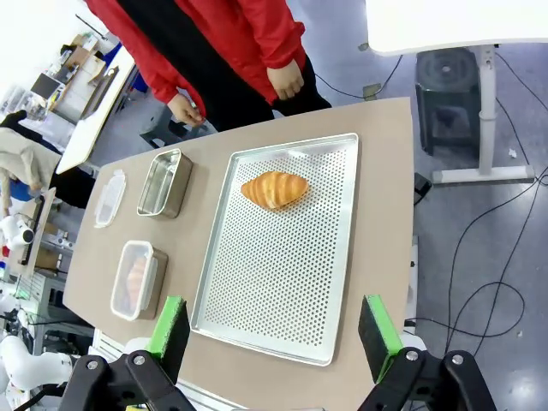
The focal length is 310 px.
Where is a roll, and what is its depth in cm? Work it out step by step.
Location: (274, 189)
Opposite edges: (275, 171), (275, 210)
Size in pixels = 210 − 171 = 39 px
Actual size ≈ 7.2 cm
Distance from the camera = focal length × actual size ÷ size in pixels = 310 × 7.2 ÷ 39 = 57.2 cm
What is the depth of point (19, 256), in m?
1.508
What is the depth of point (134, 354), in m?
0.090
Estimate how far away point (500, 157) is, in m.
1.133
